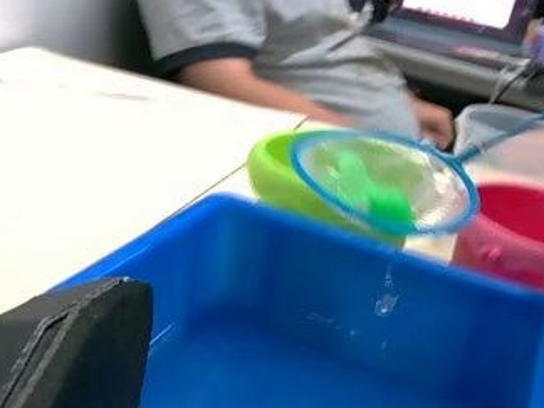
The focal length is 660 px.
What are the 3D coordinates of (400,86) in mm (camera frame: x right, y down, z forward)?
(232, -209, 1179)

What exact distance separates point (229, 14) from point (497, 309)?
0.745 meters

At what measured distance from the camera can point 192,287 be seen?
355 millimetres

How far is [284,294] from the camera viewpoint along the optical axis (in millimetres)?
365

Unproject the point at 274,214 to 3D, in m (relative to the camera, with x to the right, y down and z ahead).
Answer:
(0.002, 0.006, 0.356)

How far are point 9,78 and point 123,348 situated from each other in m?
0.777

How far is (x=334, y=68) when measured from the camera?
3.581 ft

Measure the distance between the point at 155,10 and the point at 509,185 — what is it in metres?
0.719

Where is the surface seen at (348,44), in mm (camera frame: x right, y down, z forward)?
(132, -267, 1132)

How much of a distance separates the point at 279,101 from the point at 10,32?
340 millimetres

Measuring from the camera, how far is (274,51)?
3.452 feet

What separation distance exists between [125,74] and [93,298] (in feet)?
2.730

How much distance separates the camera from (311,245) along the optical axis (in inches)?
13.89

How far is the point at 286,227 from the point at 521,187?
14.8cm

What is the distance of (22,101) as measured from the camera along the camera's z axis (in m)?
0.742

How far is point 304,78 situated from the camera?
1069mm

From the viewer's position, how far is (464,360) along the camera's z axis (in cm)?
32.9

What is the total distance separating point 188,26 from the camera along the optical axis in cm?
96.2
